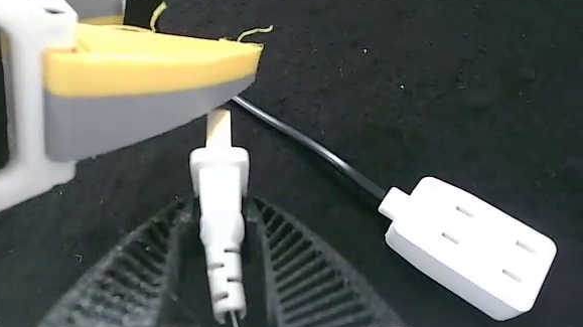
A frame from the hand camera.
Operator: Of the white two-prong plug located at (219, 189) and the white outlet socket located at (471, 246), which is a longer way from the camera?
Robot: white outlet socket
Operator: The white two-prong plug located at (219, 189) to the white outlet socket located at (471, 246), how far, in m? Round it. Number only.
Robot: 0.09
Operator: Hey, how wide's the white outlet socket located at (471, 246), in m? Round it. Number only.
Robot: 0.03
